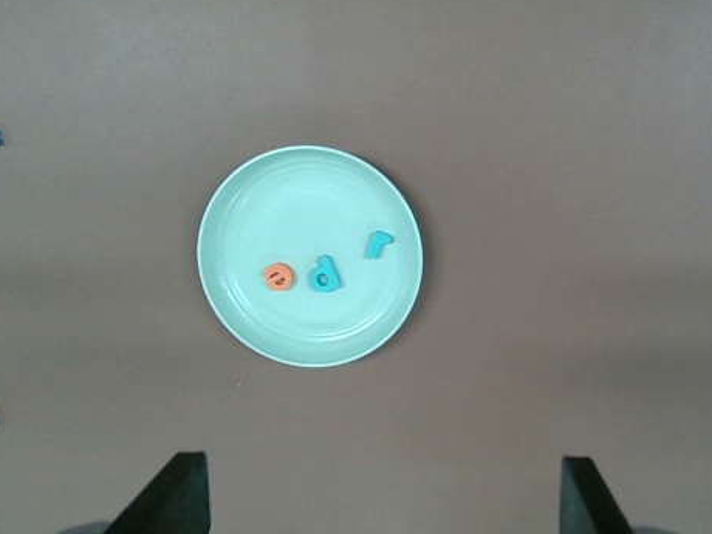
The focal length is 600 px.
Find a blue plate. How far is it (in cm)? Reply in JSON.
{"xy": [299, 206], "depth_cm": 53.7}
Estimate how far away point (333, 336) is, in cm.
55.5
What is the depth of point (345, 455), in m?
0.589
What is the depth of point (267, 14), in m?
0.511
